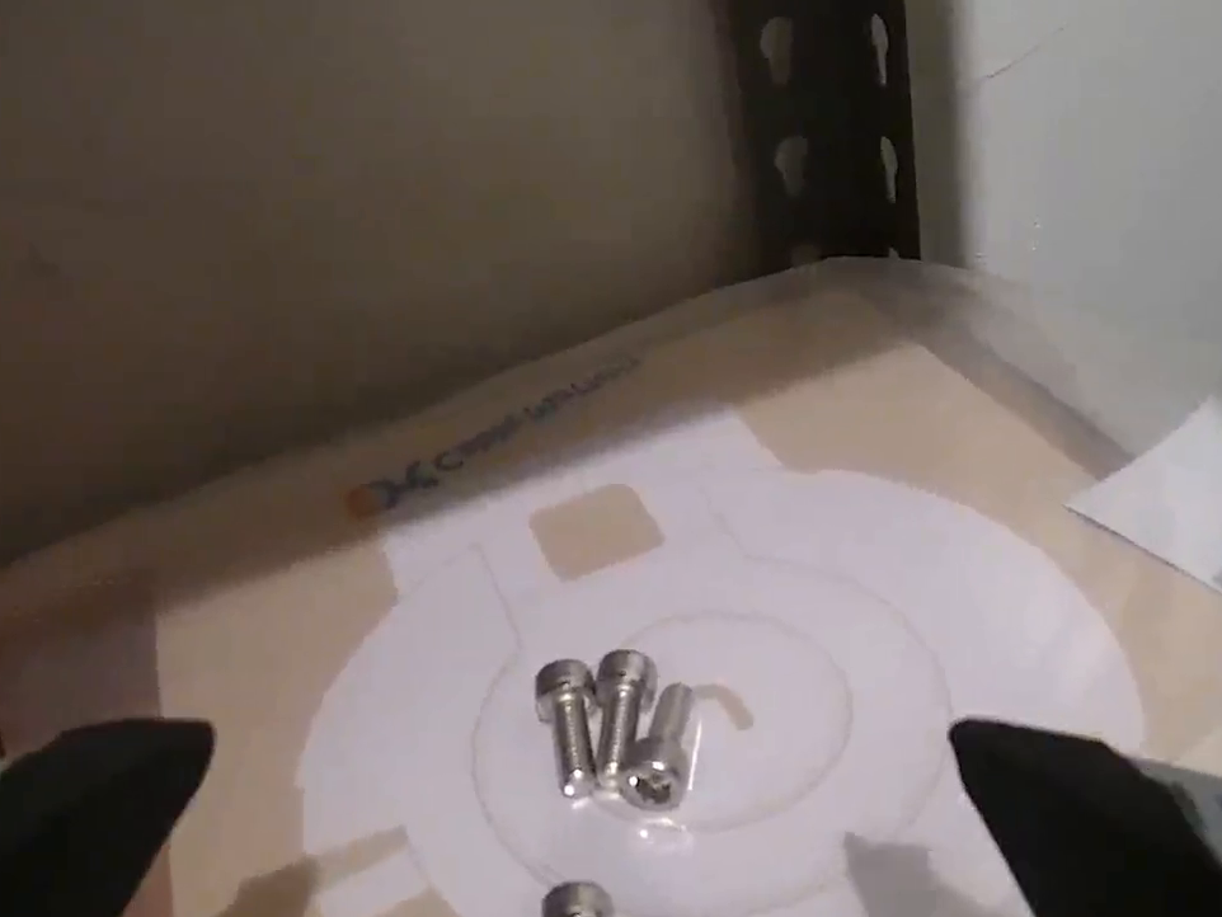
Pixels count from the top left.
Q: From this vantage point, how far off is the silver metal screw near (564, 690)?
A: 20.6 centimetres
